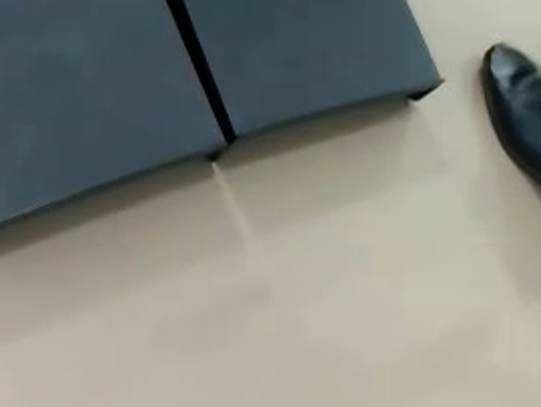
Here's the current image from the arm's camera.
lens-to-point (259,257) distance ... 60.0 cm.
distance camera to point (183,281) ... 57.7 cm.
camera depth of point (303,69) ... 61.5 cm.
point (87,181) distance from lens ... 53.0 cm.
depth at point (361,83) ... 62.8 cm.
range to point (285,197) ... 63.3 cm.
